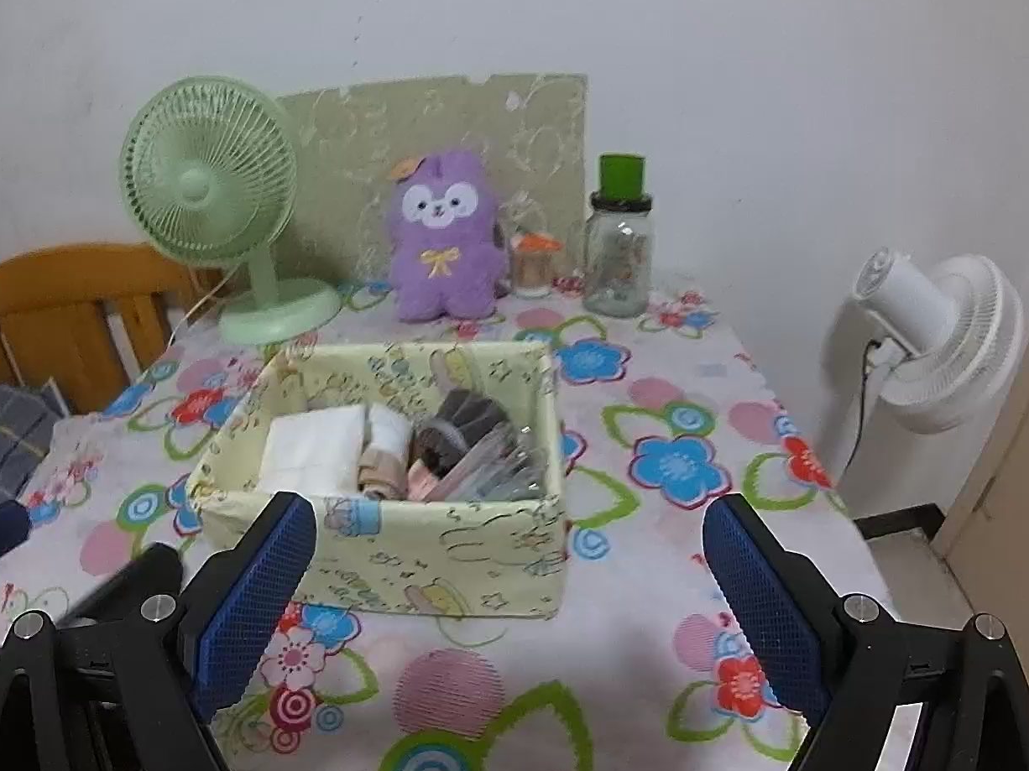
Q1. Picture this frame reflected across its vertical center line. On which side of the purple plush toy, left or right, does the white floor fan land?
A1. left

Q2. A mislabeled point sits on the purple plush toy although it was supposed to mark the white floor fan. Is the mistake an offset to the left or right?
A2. left

